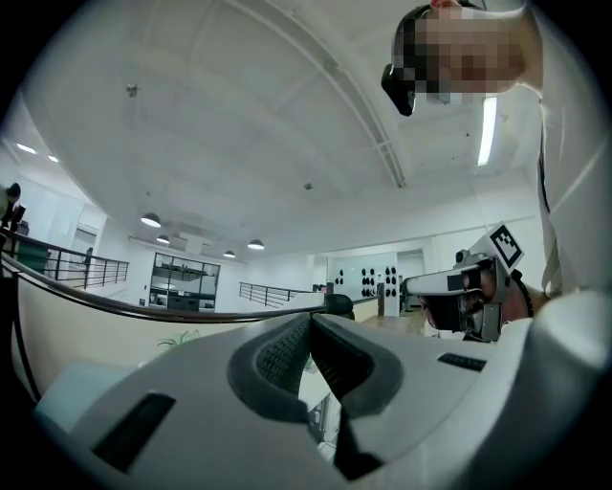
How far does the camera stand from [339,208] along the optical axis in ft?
12.535

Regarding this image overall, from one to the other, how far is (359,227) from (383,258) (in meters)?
2.087

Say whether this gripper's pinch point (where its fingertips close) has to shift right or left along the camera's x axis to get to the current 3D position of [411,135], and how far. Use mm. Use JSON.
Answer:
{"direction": "right", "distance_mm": 1726}

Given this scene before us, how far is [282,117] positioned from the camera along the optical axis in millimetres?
1847

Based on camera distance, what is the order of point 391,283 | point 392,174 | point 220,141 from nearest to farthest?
point 220,141, point 392,174, point 391,283

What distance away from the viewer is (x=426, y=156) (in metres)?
2.085

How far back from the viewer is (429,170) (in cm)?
238.8

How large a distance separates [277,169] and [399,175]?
8.444 ft

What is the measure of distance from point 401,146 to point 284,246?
4147mm

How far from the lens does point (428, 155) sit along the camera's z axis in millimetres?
2041

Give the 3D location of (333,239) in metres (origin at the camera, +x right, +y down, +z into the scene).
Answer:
(0.667, -0.095, 3.769)

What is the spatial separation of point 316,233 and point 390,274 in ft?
9.359

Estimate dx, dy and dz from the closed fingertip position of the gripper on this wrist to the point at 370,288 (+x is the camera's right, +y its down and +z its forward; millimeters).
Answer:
(2162, 1515, 4568)

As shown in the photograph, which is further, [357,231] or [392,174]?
[357,231]

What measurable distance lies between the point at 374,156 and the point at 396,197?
3.633 ft

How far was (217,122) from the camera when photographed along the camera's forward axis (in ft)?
5.688

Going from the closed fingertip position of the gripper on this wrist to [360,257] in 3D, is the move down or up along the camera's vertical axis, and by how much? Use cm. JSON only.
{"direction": "down", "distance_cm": 49.2}

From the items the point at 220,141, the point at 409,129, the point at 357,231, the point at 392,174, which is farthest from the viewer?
the point at 357,231

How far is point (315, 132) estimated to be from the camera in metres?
2.101

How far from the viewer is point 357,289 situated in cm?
497.9

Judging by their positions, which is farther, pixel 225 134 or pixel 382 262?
pixel 382 262

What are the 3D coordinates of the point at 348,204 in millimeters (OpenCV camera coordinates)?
(1075, -1034, 3688)

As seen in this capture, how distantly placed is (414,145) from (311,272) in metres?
4.195

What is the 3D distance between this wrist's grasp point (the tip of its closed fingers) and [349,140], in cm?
286.8

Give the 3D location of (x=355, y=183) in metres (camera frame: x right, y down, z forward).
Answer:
(1.152, -1.465, 3.291)

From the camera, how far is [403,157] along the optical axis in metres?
2.127

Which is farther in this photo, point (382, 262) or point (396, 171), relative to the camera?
point (382, 262)
